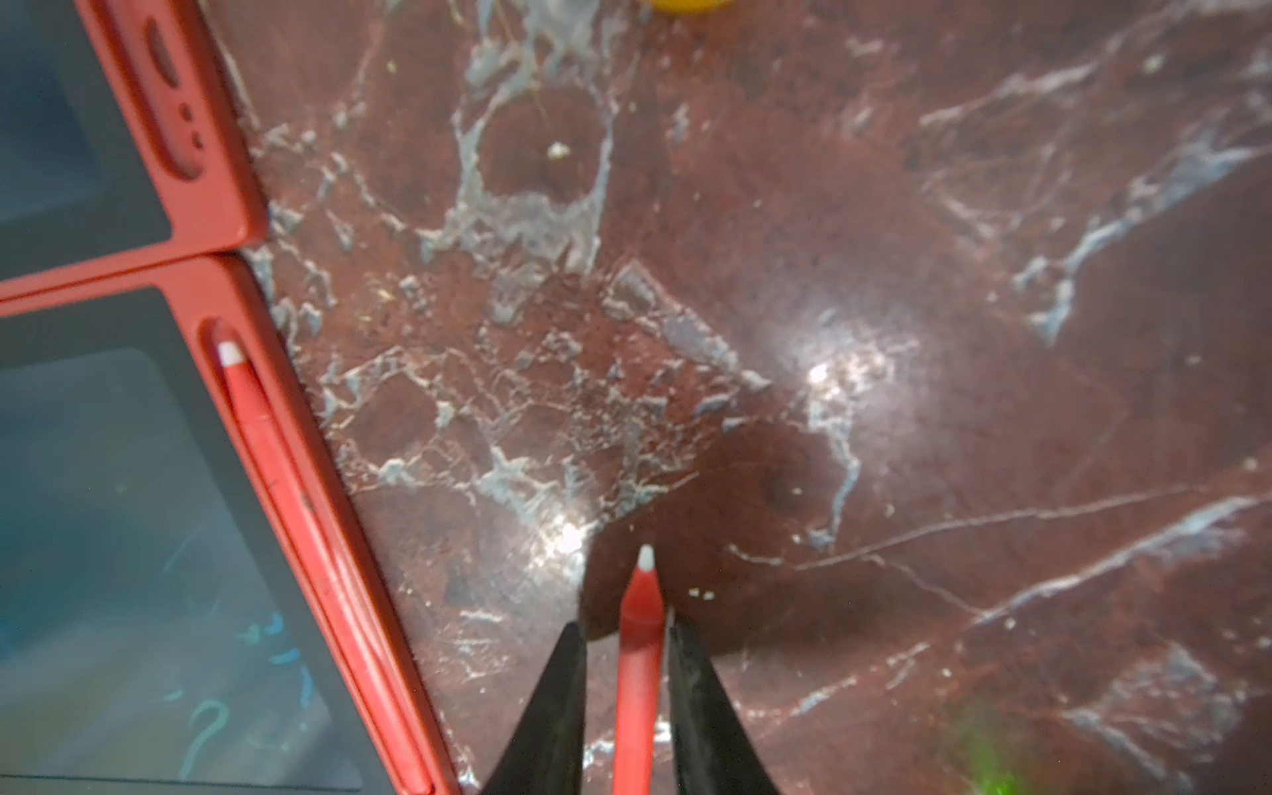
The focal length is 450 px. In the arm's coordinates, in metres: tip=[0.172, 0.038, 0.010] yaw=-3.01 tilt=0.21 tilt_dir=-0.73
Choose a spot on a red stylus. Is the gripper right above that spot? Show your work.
Red stylus: at (642, 617)
Going straight down, the gripper lands at: (628, 645)
Gap right in the picture ≈ 0.004 m
Gap up in the picture ≈ 0.012 m
Picture right, in the arm's axes = (cos(yaw), sin(yaw)) = (cos(-3.01), sin(-3.01)) = (-0.991, -0.131)
Picture up, in the arm's axes = (-sin(yaw), cos(yaw)) = (0.131, -0.991)
Move = gap right × picture right + gap up × picture up = 0.004 × (-0.991, -0.131) + 0.012 × (0.131, -0.991) = (-0.002, -0.012) m
Goal = tip + move = (0.172, 0.038) + (-0.002, -0.012) = (0.170, 0.026) m
Length of the move = √((-0.002)² + (-0.012)²) = 0.012 m
Lined up (within 0.02 m)? 0.012 < 0.02, so yes
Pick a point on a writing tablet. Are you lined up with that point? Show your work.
Writing tablet: at (201, 652)
Going straight down, the gripper lands at: (628, 645)
Gap right in the picture ≈ -0.112 m
Gap up in the picture ≈ -0.020 m
Picture right, in the arm's axes = (cos(yaw), sin(yaw)) = (cos(-3.01), sin(-3.01)) = (-0.991, -0.131)
Picture up, in the arm's axes = (-sin(yaw), cos(yaw)) = (0.131, -0.991)
Move = gap right × picture right + gap up × picture up = -0.112 × (-0.991, -0.131) + (-0.020) × (0.131, -0.991) = (0.108, 0.034) m
Goal = tip + move = (0.172, 0.038) + (0.108, 0.034) = (0.280, 0.072) m
Length of the move = √(0.108² + 0.034²) = 0.113 m
Lined up (within 0.02 m)? 0.113 ≥ 0.02, so no
